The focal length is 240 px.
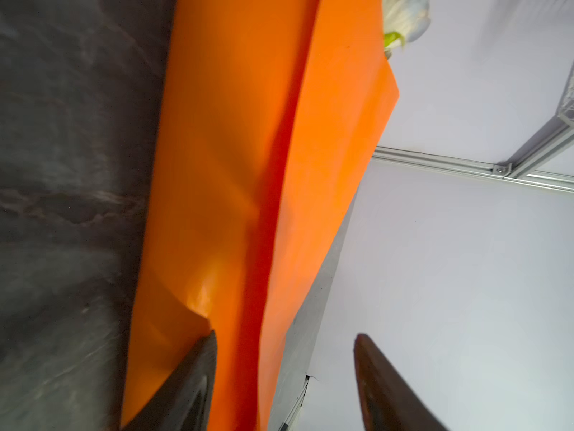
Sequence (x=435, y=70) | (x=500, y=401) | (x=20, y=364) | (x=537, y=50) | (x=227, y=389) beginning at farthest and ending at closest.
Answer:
(x=500, y=401) → (x=435, y=70) → (x=537, y=50) → (x=227, y=389) → (x=20, y=364)

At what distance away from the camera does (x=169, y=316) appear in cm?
9.1

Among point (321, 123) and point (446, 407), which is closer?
point (321, 123)

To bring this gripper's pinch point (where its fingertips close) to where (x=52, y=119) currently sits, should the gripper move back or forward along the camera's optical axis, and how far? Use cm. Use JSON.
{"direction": "back", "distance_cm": 2.8}

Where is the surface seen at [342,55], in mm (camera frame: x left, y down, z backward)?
(-23, -63, -101)

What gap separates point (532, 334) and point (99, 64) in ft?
3.128

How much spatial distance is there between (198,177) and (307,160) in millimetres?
48

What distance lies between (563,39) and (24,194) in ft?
2.034

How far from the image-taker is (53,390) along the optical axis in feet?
0.279

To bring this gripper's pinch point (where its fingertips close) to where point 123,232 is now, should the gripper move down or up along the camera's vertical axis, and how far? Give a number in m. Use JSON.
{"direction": "up", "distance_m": 0.043}

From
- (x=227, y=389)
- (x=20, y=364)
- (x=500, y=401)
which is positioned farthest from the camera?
(x=500, y=401)

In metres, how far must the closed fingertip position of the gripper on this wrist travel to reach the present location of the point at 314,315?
0.511

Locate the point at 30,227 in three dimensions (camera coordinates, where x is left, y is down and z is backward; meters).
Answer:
(0.075, 0.003, -0.068)

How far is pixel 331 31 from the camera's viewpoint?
0.091m

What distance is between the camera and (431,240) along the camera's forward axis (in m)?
0.741

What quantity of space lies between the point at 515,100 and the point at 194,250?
0.667 meters

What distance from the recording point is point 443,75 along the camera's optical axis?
48.2 centimetres

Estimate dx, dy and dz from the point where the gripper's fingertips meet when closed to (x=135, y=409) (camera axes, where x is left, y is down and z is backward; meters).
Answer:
(0.060, 0.026, -0.005)

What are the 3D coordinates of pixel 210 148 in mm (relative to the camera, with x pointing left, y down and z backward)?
(27, -22, -83)

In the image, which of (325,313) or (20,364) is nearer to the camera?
(20,364)

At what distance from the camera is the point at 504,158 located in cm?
66.8

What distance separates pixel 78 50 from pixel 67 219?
0.048m

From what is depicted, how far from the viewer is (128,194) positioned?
0.093 meters

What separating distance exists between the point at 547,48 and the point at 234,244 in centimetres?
57.6

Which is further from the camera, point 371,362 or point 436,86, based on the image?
point 436,86

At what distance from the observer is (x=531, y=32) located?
0.373 metres

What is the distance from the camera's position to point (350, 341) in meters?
0.766
